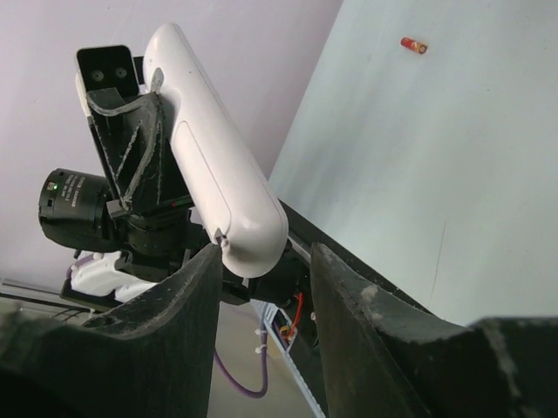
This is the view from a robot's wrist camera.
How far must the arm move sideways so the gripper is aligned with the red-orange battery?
Right by 16.7 cm.
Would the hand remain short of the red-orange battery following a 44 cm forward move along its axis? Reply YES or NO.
NO.
